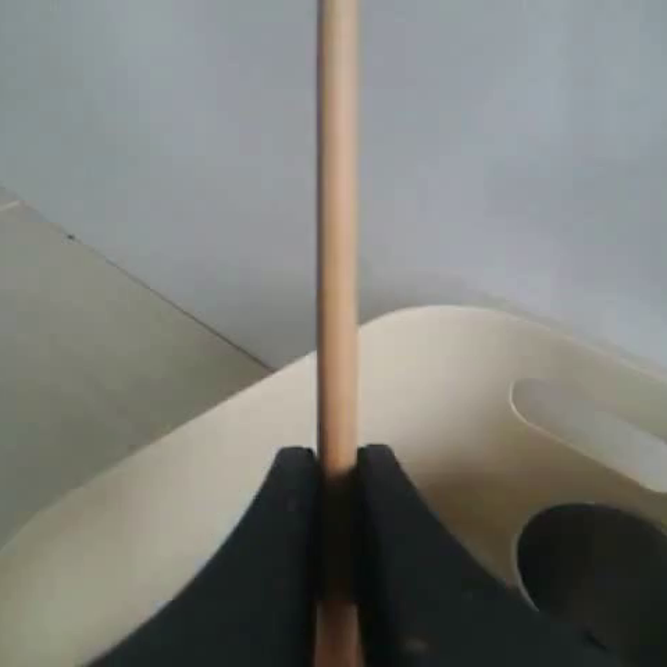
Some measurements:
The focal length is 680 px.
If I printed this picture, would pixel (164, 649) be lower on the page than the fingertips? yes
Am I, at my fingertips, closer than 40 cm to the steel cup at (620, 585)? yes
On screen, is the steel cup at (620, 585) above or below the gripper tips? below
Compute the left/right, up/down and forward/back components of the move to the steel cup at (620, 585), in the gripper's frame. right by 11.6 cm, down by 12.6 cm, forward by 11.5 cm
